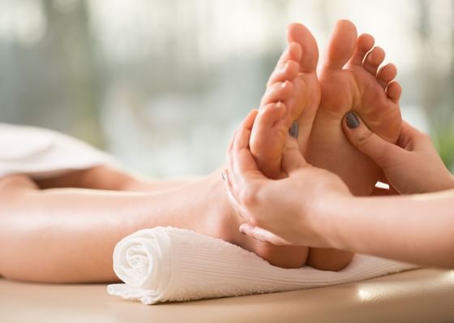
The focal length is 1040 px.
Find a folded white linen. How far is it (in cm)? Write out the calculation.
Pixel: (216, 269)
Edges: (114, 264), (416, 266)
Span in pixels = √((416 - 114)² + (266 - 264)²) = 302 px
Actual span ≈ 31.0 cm
Distance = focal length × actual span / span in pixels = 1040 × 31.0 / 302 = 106.8 cm
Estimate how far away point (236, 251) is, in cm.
108.6
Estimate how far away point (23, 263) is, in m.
1.233
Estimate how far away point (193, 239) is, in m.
1.072
